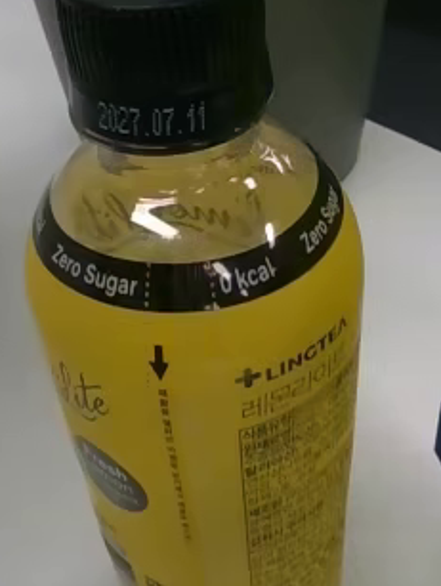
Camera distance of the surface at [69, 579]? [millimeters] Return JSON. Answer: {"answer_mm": 258}
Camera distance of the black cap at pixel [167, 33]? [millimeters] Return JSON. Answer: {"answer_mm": 96}
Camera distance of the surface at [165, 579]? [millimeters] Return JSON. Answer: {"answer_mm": 170}
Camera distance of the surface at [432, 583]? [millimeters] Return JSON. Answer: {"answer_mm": 252}
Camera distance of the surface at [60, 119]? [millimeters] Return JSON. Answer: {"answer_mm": 462}
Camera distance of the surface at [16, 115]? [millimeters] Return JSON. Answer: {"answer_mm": 470}
